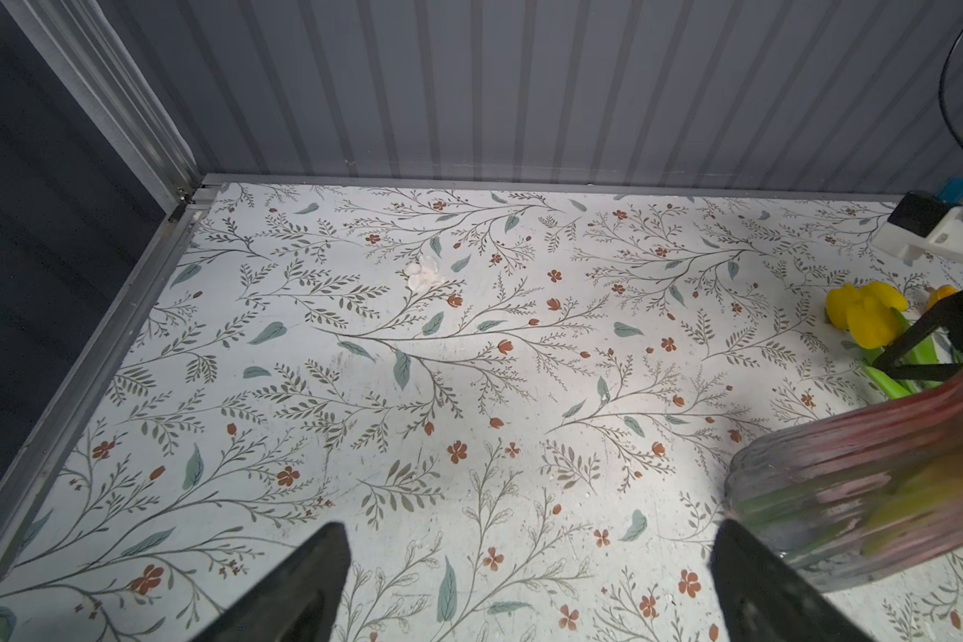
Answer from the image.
(1) is the vase at (914,475) left of the jaws
Solution: Nope.
(2) Tell me the distance between the camera and the vase at (914,475). Measure in mm. Leave out the unit.
Solution: 181
